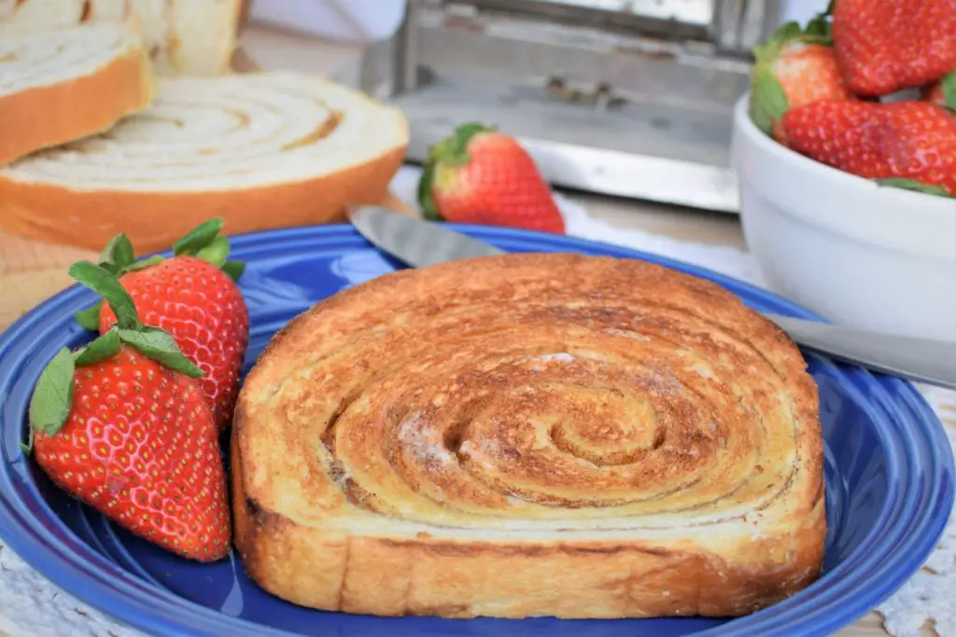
| camera-to-knife blade at 414,238 distance | 0.390 m |
| the strawberry at 134,431 depth estimate | 0.281 m |
| the surface at 35,182 depth from viewpoint | 0.403 m |
| real distance the strawberry at 134,431 to the surface at 462,153 | 0.198 m |
| the surface at 462,153 range from camera | 0.458 m |
| camera-to-surface at 558,37 distance | 0.529 m |
| camera range to the surface at 568,394 | 0.311 m |
